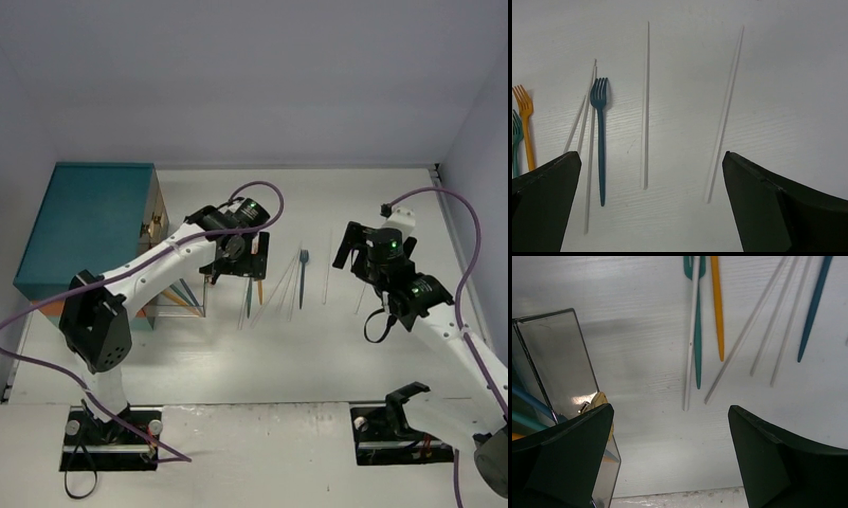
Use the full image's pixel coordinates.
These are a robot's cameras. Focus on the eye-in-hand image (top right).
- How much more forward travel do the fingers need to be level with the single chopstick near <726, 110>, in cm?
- 13.9 cm.
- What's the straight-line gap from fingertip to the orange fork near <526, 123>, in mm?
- About 290 mm.
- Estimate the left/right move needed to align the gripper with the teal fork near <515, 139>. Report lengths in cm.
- It comes to 20.0 cm left.
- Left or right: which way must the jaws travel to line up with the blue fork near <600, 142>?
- Easy: left.
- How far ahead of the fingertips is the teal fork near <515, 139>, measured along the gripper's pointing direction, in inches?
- I'd say 5.6 in.
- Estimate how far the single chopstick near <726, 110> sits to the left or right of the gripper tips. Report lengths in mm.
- That's 96 mm right.
